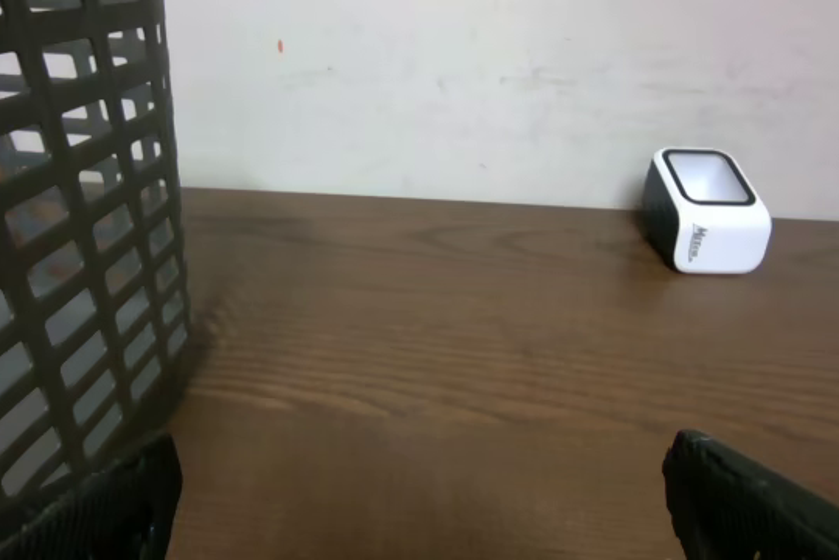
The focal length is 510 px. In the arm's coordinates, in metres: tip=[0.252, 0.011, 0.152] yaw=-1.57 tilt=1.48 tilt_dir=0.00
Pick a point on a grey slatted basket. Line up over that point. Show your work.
Grey slatted basket: pixel (36, 255)
Where the gripper would land: below the picture
Error right in the picture ≈ -0.140 m
Error up in the picture ≈ 0.097 m
Picture right, in the arm's axes = (cos(yaw), sin(yaw)) = (cos(-1.57), sin(-1.57)) = (0.001, -1.000)
Picture up, in the arm's axes = (-sin(yaw), cos(yaw)) = (1.000, 0.001)
Move = error right × picture right + error up × picture up = -0.140 × (0.001, -1.000) + 0.097 × (1.000, 0.001) = (0.097, 0.140) m
Goal = tip + move = (0.252, 0.011) + (0.097, 0.140) = (0.349, 0.151) m
Length of the move = √(0.097² + 0.140²) = 0.170 m
Lined up already (within 0.02 m)? 0.170 ≥ 0.02, so no
